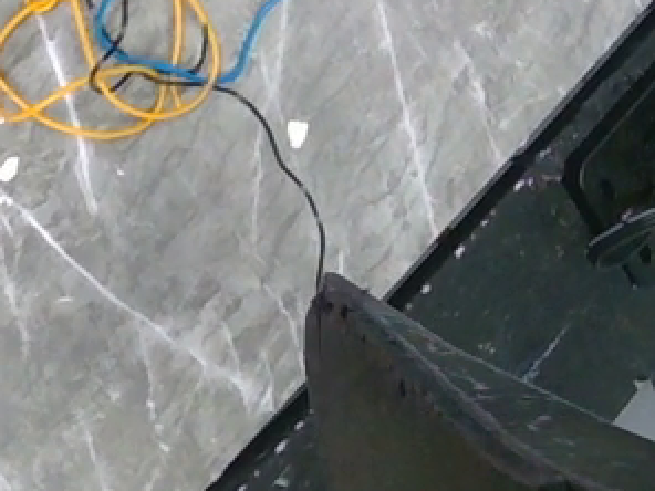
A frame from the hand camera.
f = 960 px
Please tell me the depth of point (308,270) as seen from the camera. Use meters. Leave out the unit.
0.356
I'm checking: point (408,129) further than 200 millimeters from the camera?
Yes.
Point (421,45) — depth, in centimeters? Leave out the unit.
37.2
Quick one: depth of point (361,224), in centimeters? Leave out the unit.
36.7
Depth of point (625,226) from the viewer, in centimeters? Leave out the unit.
42.9
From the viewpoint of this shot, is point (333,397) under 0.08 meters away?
No.
